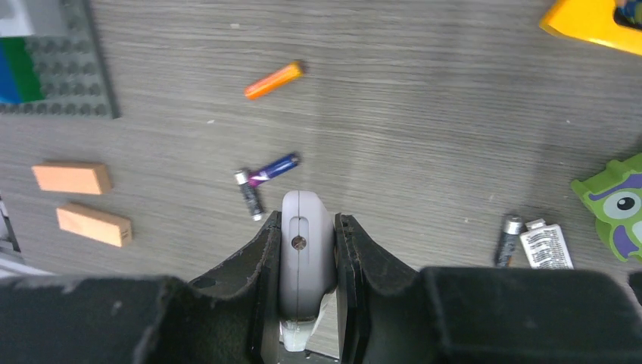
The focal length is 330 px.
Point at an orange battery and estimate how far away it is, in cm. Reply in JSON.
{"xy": [291, 72], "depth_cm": 21.5}
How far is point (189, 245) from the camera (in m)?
0.31
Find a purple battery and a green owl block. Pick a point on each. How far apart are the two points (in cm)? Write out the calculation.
Purple battery: at (286, 163), depth ≈ 24.1 cm
Green owl block: at (609, 192), depth ≈ 18.4 cm
Gap in the image plane ≈ 19.1 cm
Depth gap = 24.1 - 18.4 = 5.7 cm
Straight-line distance = √(gap in the image plane² + depth gap²) = √(19.1² + 5.7²) = 19.9 cm
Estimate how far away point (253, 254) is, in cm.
9.8
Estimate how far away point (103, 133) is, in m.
0.29
